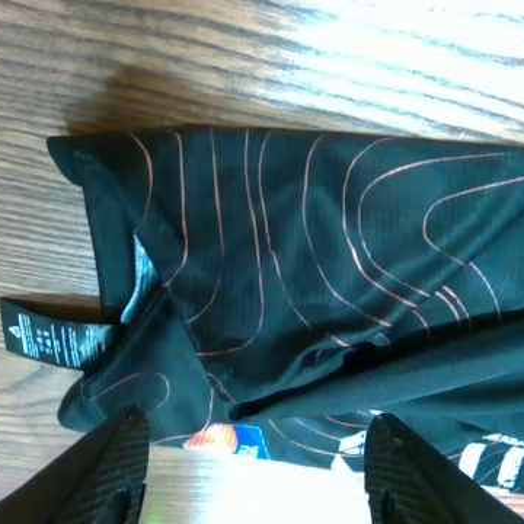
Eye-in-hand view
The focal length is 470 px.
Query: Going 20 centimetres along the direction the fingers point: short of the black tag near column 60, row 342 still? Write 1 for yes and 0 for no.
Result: 0
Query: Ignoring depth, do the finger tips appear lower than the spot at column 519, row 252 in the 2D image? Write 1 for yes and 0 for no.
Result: 1
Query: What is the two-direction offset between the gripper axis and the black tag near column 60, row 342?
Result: 8.2 centimetres left, then 4.3 centimetres down
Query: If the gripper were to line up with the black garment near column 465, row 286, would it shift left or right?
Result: right
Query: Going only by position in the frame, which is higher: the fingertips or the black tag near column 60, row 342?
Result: the black tag near column 60, row 342
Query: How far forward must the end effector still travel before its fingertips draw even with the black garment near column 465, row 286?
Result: roughly 8.1 centimetres
